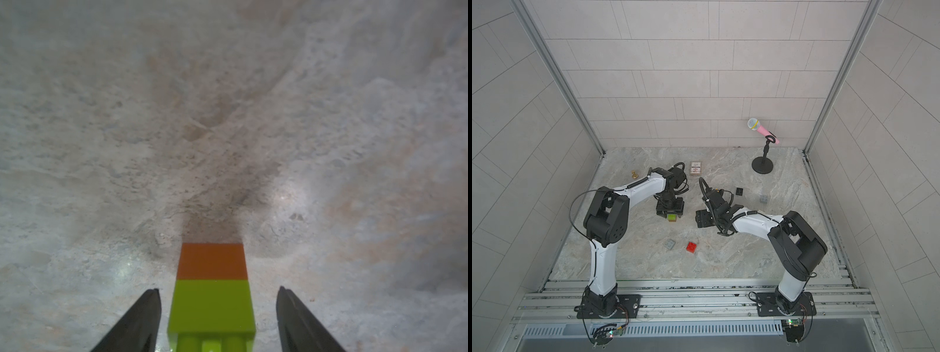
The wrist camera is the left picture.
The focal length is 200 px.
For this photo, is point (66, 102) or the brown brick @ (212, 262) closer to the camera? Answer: point (66, 102)
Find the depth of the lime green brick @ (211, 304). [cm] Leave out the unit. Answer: 7.3
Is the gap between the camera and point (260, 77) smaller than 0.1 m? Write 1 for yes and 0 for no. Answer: 1
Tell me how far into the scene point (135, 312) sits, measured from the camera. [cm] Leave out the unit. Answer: 7.1
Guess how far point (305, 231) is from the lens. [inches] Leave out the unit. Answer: 3.7
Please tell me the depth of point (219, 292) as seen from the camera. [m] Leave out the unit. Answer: 0.077
